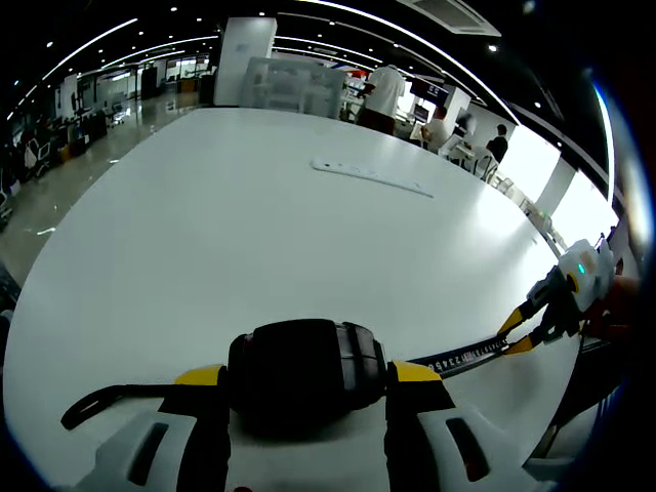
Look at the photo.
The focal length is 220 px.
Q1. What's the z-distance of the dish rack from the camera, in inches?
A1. not in this picture

Q2. The tape measure case and point 141,287: which one is nearer to the camera?
A2. the tape measure case

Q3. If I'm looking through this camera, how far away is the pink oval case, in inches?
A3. no pink oval case in this image

Q4. closest to cam between point 356,134 and point 186,176?
A4. point 186,176

